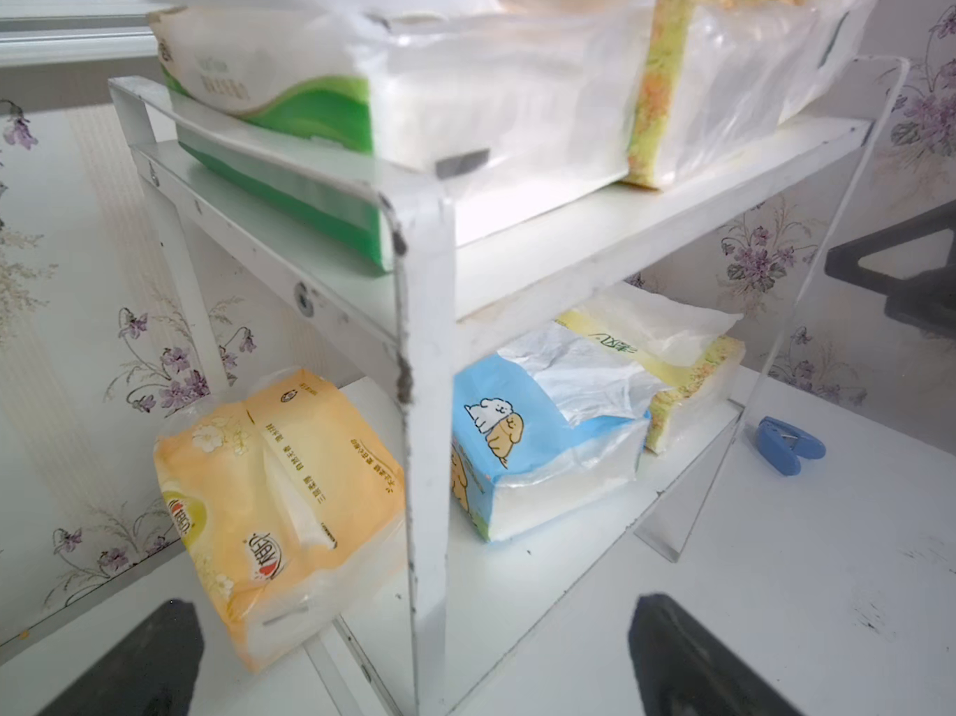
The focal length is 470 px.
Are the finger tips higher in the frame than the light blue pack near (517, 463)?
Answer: No
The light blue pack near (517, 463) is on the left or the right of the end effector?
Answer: Right
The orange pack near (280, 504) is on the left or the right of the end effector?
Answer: Left
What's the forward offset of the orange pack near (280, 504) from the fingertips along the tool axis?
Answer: Approx. 10.9 cm
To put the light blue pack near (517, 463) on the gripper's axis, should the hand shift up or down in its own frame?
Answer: Down
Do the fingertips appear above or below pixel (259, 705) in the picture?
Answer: Above
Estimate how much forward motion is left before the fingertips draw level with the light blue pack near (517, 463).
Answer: Approx. 11.9 cm
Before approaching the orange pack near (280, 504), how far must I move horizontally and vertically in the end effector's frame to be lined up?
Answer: 6.6 cm left, then 7.5 cm down
